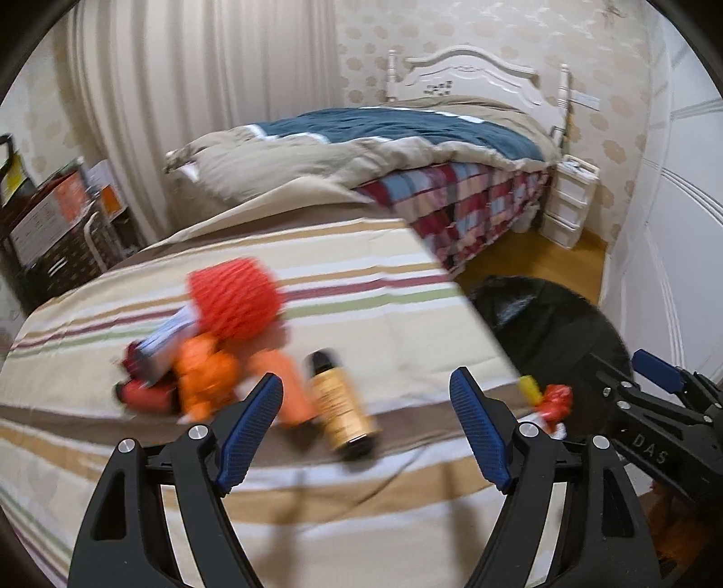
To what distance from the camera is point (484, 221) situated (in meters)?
0.882

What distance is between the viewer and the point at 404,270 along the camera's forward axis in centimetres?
26.2

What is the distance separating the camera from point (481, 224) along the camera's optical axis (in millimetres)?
869

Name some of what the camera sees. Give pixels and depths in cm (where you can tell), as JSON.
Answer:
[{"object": "red packet", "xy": [139, 393], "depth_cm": 14.3}, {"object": "black cap", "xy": [323, 362], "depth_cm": 16.9}, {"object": "striped cloth", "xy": [361, 326], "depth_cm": 21.3}, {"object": "red foam net", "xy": [235, 298]}]

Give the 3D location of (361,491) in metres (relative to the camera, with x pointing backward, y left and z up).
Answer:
(-0.125, 0.001, -0.101)

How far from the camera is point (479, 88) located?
4.825ft

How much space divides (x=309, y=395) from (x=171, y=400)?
0.321 feet

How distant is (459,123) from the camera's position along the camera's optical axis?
1.018 metres

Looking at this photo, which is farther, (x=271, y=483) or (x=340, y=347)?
(x=340, y=347)

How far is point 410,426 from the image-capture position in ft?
0.498

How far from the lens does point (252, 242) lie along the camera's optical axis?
0.311 m

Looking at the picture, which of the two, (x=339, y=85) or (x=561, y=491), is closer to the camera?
(x=561, y=491)

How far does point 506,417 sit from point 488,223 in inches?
39.17

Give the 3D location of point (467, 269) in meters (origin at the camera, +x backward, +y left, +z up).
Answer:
(-1.286, -0.514, 0.167)

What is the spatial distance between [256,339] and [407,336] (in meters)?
0.117

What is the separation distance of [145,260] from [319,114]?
1685 mm

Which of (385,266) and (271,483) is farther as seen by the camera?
(385,266)

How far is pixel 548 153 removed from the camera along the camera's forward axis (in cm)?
112.0
